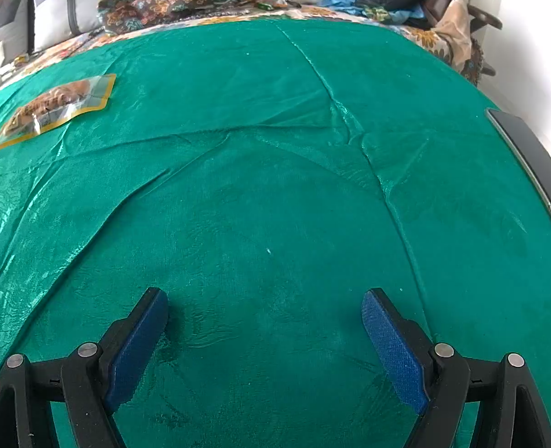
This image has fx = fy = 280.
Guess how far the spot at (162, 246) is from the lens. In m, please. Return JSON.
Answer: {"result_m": 0.130}
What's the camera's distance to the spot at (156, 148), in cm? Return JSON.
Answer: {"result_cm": 17.3}
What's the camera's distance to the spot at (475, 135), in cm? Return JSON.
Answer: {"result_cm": 19.9}
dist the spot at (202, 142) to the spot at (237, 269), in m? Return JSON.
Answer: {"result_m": 0.097}
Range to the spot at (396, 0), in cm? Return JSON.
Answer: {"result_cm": 71.4}
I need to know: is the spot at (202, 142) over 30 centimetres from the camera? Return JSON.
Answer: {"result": false}
